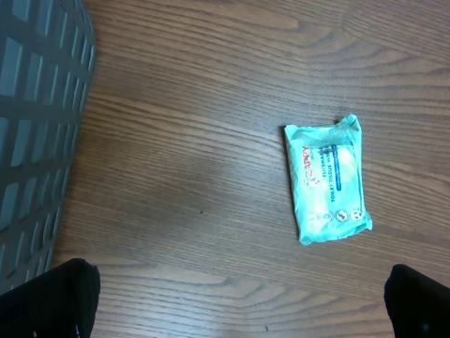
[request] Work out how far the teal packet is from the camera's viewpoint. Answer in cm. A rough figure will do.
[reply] around 31 centimetres
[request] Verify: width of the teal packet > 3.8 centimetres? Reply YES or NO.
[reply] YES
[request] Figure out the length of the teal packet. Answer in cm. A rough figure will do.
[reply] around 12 centimetres
